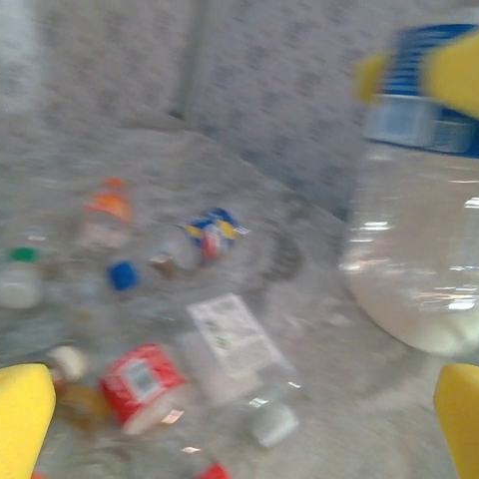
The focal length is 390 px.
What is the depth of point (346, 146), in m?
0.72
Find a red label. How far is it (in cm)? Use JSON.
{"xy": [141, 379], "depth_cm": 31.5}
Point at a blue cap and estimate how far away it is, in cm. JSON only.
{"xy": [121, 274], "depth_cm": 41.2}
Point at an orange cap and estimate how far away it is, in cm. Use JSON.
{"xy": [115, 183], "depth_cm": 54.1}
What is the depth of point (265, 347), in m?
0.39
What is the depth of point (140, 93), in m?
0.75
